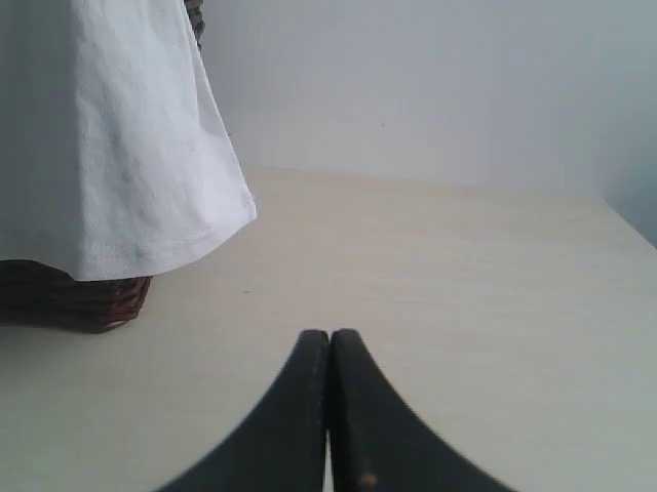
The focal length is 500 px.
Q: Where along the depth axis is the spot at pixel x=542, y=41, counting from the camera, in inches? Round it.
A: 25 in
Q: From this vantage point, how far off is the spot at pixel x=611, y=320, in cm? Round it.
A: 48 cm
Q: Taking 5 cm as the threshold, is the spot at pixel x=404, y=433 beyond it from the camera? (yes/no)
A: yes
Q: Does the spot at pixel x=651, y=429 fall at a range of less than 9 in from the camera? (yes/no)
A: no
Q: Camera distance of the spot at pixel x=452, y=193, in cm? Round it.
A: 68 cm
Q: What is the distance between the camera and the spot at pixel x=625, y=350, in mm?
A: 443 mm
